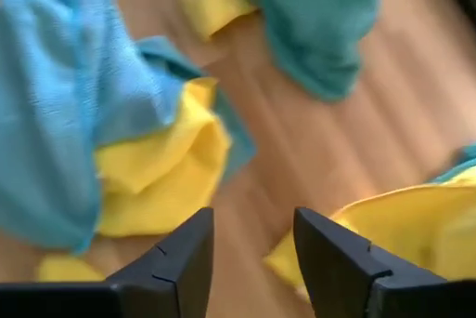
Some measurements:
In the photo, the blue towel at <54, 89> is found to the left of the gripper.
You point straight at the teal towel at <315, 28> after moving 5.9 cm to the right and 7.6 cm up.
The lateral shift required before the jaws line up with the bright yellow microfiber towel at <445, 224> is 14.9 cm to the right.
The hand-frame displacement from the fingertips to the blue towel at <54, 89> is 12.3 cm to the left, 3.5 cm up and 9.8 cm forward.
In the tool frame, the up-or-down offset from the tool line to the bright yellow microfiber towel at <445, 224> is 6.2 cm down.
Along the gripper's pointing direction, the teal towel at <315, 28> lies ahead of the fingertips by 17.5 cm.
